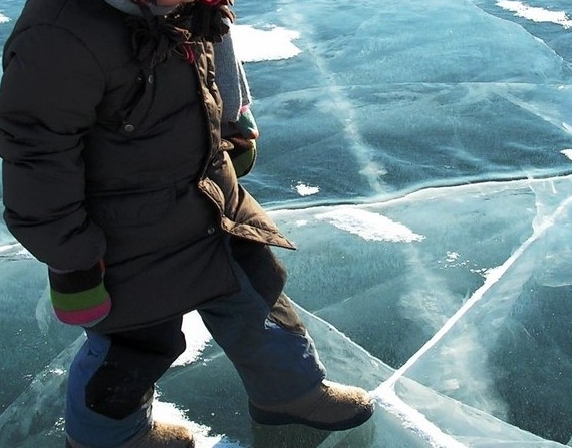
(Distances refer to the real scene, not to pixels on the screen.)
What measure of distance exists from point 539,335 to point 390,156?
2.90 feet

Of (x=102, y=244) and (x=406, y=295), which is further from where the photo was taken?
(x=406, y=295)

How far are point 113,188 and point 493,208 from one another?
1.29 m

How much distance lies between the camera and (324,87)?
3397 millimetres

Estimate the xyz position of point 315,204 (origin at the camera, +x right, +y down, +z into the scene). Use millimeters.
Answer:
(78, -51, 2746)

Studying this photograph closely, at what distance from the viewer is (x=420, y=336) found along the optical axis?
226 centimetres

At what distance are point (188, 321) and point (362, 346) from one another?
0.40 m

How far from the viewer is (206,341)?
7.45 feet

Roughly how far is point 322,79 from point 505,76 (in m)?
0.60

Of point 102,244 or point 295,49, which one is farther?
point 295,49

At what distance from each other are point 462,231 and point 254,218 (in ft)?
2.84

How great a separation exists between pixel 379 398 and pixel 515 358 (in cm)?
32

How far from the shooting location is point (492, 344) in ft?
7.30

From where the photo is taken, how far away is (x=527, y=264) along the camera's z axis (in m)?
2.47

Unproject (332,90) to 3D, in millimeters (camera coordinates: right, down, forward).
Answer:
(152, -434, 3375)

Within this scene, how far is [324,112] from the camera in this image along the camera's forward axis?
3.24 meters

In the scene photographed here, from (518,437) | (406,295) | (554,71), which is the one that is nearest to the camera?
(518,437)

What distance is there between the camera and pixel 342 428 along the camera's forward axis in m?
1.99

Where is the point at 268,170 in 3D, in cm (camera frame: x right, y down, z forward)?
(-5, -15, 291)

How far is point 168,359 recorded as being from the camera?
192 cm

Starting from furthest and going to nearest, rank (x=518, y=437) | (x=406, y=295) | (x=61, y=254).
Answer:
(x=406, y=295)
(x=518, y=437)
(x=61, y=254)

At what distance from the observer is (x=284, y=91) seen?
11.1ft

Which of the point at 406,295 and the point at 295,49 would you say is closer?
the point at 406,295
